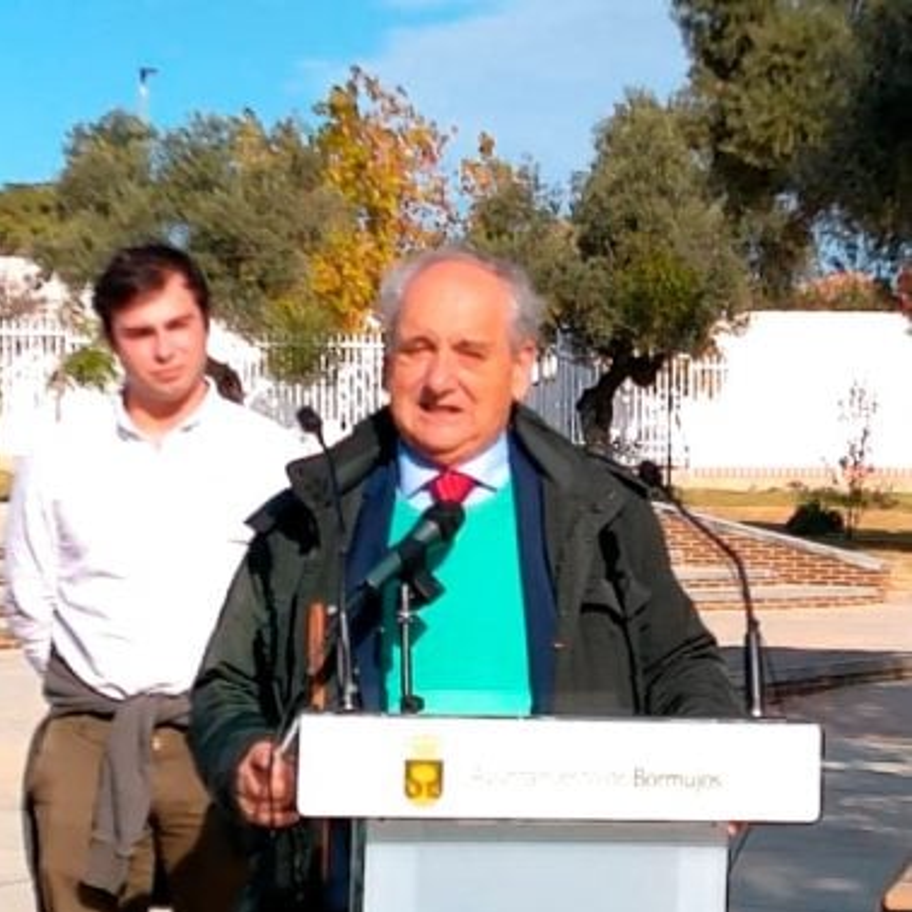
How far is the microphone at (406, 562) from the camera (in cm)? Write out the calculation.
Opposite edges: (461, 504), (353, 621)
Real size parallel to the image plane ≈ 19.9 cm
Size in pixels = √((461 - 353)² + (621 - 504)²) = 159 px
Focal length ≈ 2590 px
Depth = focal length × real size / size in pixels = 2590 × 19.9 / 159 = 324.2 cm
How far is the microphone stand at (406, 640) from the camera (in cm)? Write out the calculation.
Opposite edges: (410, 584), (411, 715)
Real size parallel to the image plane ≈ 16.0 cm
Size in pixels = √((411 - 410)² + (715 - 584)²) = 131 px
Depth = focal length × real size / size in pixels = 2590 × 16.0 / 131 = 316.3 cm
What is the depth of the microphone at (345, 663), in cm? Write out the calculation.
Opposite edges: (308, 402), (354, 707)
Real size parallel to the image plane ≈ 39.7 cm
Size in pixels = √((354 - 308)² + (707 - 402)²) = 308 px
Depth = focal length × real size / size in pixels = 2590 × 39.7 / 308 = 333.8 cm
